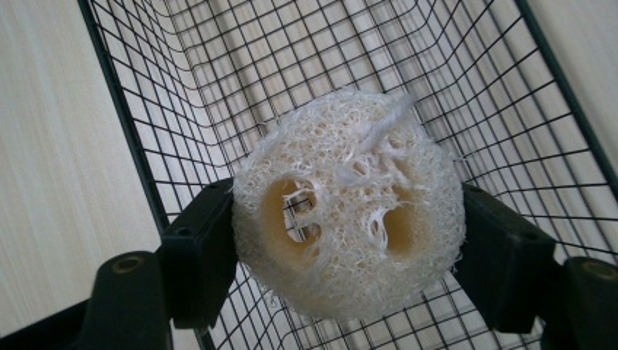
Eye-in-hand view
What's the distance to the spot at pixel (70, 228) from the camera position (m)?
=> 0.205 m.
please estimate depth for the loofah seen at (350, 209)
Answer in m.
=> 0.068 m.
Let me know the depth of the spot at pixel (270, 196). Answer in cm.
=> 7.3 cm.
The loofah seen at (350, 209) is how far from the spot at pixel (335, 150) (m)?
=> 0.013 m.
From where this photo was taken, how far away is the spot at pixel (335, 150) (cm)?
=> 6.7 cm.
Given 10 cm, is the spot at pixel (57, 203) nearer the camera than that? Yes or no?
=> No.
